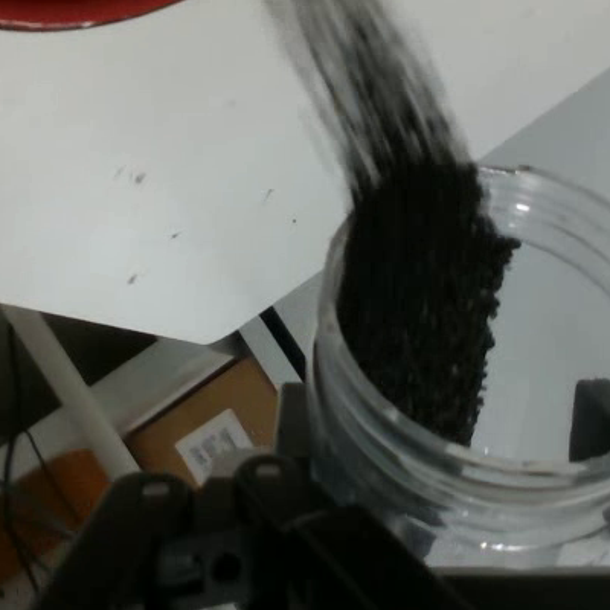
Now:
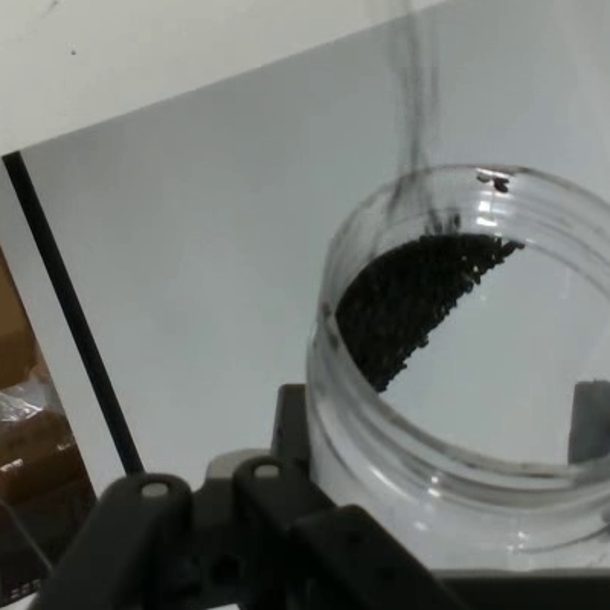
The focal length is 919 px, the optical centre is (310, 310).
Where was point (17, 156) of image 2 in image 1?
[271, 310]
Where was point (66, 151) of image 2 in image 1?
[309, 287]
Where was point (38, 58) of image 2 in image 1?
[267, 234]
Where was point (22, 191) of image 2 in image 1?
[279, 336]
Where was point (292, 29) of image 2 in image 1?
[480, 134]
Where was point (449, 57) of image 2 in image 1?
out of view
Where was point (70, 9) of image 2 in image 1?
[283, 191]
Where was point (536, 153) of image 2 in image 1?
out of view
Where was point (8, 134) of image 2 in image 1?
[257, 297]
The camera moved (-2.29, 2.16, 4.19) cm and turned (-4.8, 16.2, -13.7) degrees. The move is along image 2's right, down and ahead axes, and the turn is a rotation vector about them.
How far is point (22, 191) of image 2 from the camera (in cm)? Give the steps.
Match in image 1: (279, 336)
Lens distortion: small
With the camera's turn undone = (279, 336) rotated by (4.8, -16.2, 13.7) degrees = (15, 218)
Shift in y = 218 - 191 = 27 px
Pixels from centre = 218 - 310 = -92 px
Depth = (focal length * move down - pixels from centre * move ahead) / shift = (919 * 2.16 - (-92) * 4.19) / 27 = (1985.04 - (-385.48)) / 27 = 2370.52 / 27 = 87.8 cm
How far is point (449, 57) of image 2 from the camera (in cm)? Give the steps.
Match in image 1: out of view, so can't triangulate
Depth ≈ 109.7 cm
